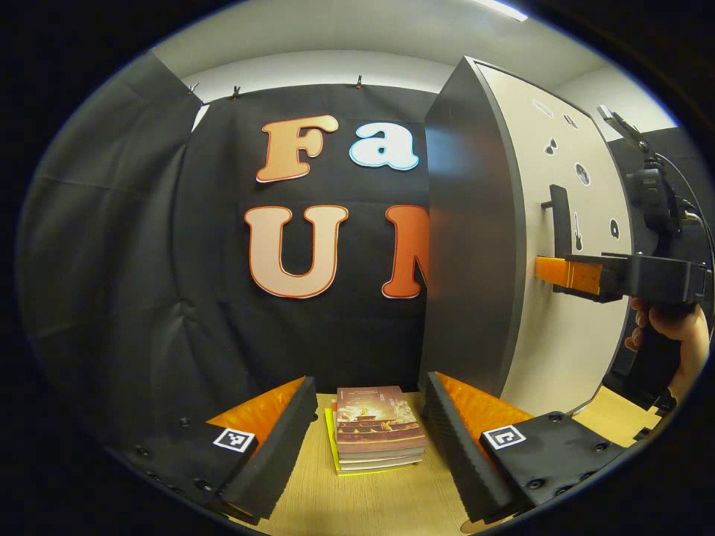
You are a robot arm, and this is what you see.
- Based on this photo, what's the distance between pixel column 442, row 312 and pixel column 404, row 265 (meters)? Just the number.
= 0.226
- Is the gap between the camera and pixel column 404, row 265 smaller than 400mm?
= no
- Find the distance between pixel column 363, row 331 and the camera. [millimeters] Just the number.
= 667
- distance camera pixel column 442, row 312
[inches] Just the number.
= 18.3
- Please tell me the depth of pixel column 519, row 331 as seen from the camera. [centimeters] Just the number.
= 23.1
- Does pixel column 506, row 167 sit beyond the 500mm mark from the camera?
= no
